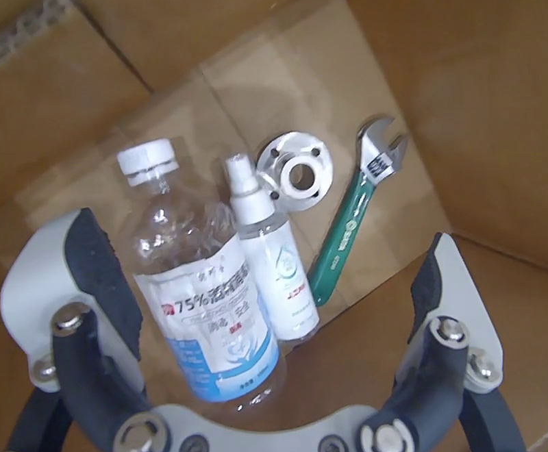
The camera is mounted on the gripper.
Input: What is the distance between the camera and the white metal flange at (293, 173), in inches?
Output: 9.6
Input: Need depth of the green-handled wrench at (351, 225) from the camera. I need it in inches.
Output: 10.1
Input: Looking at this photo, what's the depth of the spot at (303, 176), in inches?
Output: 9.5
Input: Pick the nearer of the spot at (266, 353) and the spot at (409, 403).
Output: spot at (409, 403)
